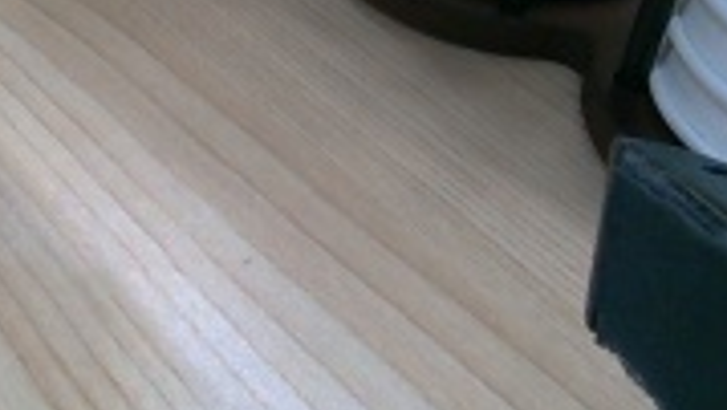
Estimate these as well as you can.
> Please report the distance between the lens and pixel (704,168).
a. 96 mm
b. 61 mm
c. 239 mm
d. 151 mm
a
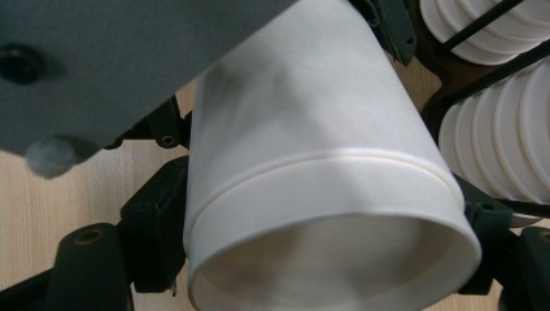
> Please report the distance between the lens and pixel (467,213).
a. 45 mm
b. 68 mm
b
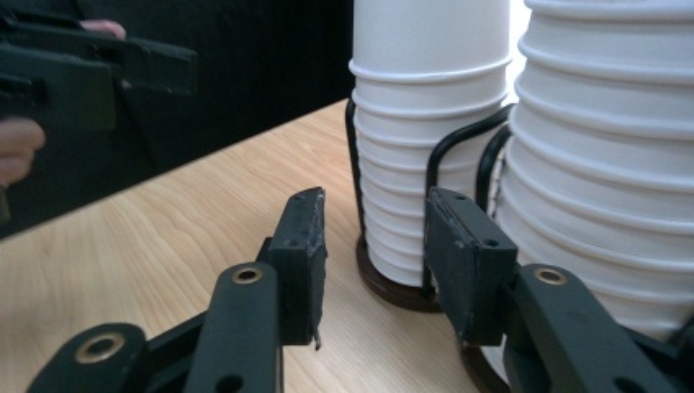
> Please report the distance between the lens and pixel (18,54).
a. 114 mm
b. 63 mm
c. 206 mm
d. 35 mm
a
